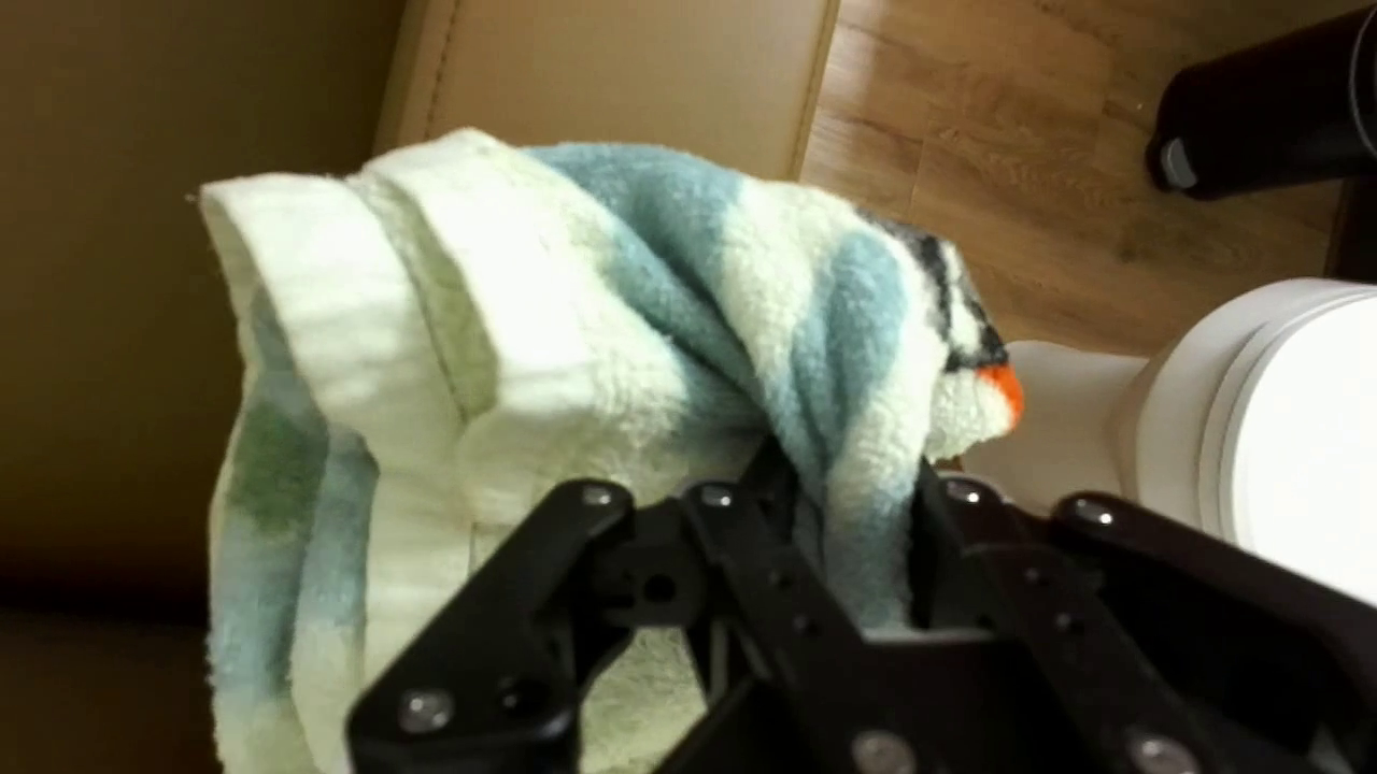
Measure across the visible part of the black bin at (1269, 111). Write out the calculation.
Real size ≈ 18.9 cm
Edges: (1255, 46), (1277, 186)
Size in the image = √((1277 - 1255)² + (186 - 46)²) = 142 px
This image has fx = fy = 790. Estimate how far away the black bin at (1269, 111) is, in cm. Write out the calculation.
Distance = focal length · real size / size in the image = 790 · 18.9 / 142 = 105.1 cm
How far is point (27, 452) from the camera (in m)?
0.360
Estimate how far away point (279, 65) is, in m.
0.363
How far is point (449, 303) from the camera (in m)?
0.146
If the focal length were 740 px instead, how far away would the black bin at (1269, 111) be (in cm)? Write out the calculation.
Distance = focal length · real size / size in the image = 740 · 18.9 / 142 = 98.5 cm
